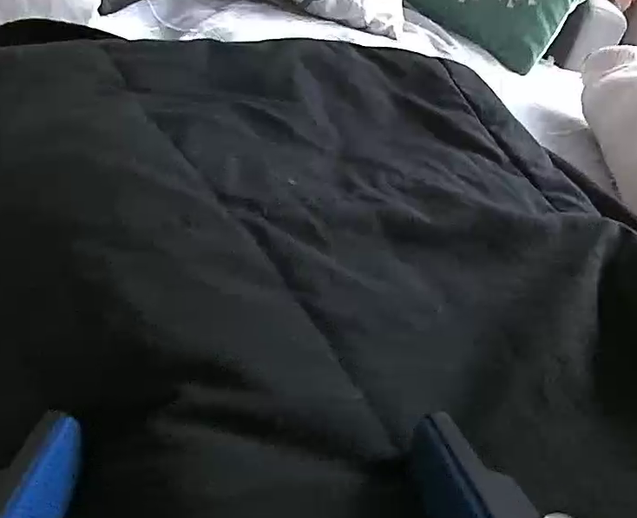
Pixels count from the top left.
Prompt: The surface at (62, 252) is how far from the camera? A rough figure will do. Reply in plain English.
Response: 0.13 m.

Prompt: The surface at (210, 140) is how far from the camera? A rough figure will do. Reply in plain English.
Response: 0.18 m.

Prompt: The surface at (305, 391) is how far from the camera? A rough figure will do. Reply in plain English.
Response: 0.12 m.

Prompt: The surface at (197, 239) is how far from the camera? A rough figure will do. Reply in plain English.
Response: 0.14 m.

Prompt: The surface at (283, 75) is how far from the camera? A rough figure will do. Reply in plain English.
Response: 0.22 m.

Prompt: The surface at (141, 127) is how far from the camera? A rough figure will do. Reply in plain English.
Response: 0.17 m.

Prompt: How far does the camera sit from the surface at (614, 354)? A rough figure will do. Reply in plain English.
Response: Its depth is about 0.17 m.

